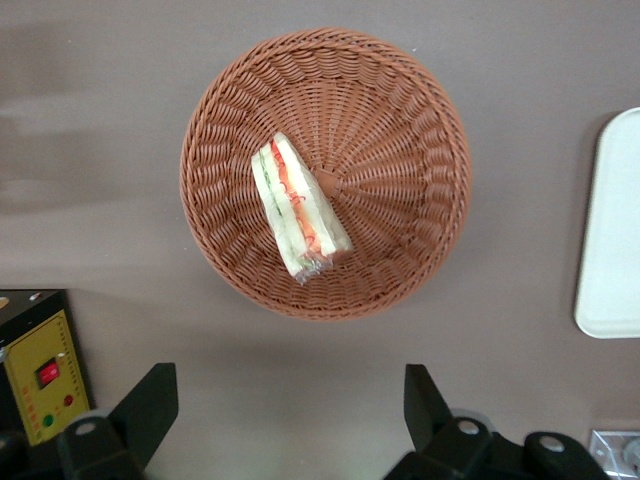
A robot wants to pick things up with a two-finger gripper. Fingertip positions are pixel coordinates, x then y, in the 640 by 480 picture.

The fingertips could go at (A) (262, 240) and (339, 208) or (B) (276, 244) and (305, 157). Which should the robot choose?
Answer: A

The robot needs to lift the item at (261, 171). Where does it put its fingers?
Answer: [[259, 225], [326, 186]]

